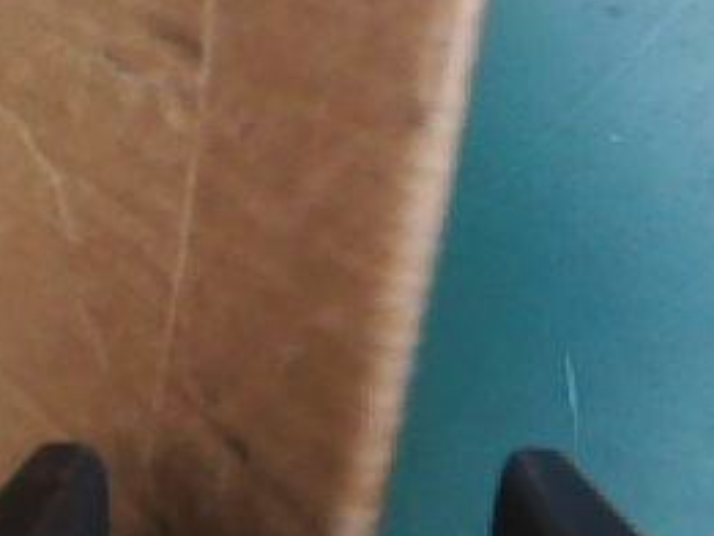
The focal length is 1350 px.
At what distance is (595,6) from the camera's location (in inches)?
7.52

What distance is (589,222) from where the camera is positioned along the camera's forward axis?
0.196 metres

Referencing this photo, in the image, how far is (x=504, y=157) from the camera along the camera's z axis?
7.71 inches

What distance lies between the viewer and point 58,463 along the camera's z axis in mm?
112

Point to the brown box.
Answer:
[209, 9]

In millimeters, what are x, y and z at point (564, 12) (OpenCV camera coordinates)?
(29, -36, 192)

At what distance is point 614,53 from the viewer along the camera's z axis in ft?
0.629

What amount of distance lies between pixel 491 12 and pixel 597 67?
17 millimetres

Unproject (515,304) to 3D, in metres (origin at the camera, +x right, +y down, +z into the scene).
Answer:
(0.023, 0.005, 0.199)

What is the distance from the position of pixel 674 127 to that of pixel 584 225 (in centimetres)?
1.9

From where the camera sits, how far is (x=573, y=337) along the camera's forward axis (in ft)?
0.654

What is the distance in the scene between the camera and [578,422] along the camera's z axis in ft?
0.661

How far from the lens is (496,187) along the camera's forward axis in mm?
197
